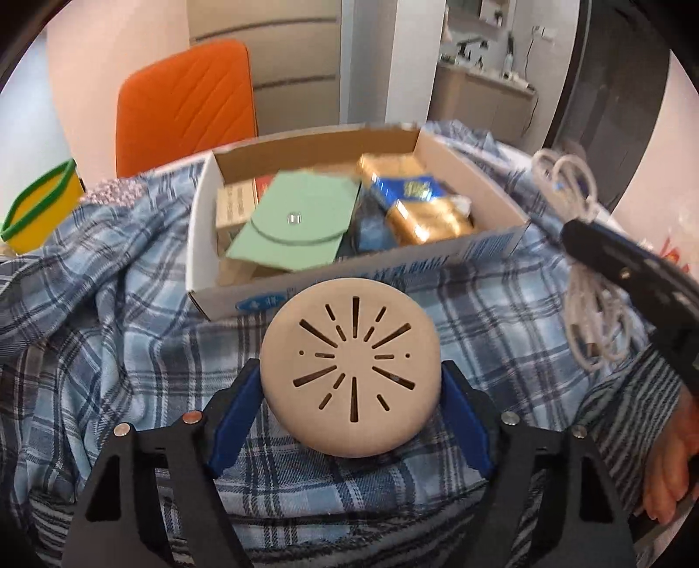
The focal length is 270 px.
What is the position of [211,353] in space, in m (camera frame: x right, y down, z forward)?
(-0.081, 0.036, 0.142)

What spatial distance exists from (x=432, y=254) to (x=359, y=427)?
110mm

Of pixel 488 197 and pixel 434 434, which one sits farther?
pixel 488 197

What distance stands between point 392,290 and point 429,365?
3.8cm

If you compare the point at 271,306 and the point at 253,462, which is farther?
the point at 271,306

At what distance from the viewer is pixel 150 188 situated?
0.812ft

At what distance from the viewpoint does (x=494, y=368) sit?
14.6 cm

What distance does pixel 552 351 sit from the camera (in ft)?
0.50

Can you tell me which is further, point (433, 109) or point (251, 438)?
point (433, 109)

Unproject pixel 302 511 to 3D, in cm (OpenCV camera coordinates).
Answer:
(-2.0, 9.4, 8.5)

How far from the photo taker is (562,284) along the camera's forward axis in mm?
186

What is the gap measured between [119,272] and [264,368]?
168 millimetres

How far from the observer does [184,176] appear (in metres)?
0.26

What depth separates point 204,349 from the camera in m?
0.14

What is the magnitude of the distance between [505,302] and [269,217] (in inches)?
7.13

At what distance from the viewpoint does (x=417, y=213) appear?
163mm

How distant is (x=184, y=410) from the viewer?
12.3cm

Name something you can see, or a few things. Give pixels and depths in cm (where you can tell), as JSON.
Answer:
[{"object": "cardboard box", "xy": [320, 275]}, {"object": "green pouch", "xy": [293, 227], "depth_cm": 16.8}, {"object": "blue plaid shirt", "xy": [109, 350]}]
